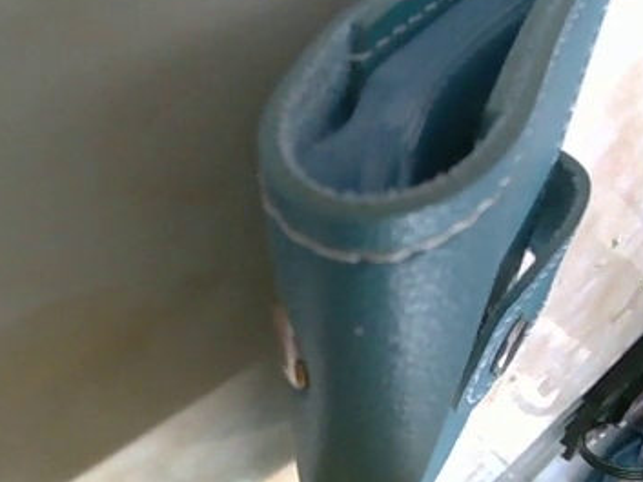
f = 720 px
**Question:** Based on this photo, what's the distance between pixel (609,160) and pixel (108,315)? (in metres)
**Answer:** Around 0.129 metres.

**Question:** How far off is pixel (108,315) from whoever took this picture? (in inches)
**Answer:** 3.0 inches or so.

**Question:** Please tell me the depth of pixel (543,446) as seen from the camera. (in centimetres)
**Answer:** Its depth is about 35.6 centimetres.

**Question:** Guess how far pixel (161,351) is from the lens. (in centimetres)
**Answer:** I'd say 8.5 centimetres.

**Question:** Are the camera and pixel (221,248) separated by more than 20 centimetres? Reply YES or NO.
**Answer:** NO

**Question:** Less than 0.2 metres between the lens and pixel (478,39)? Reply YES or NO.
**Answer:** YES

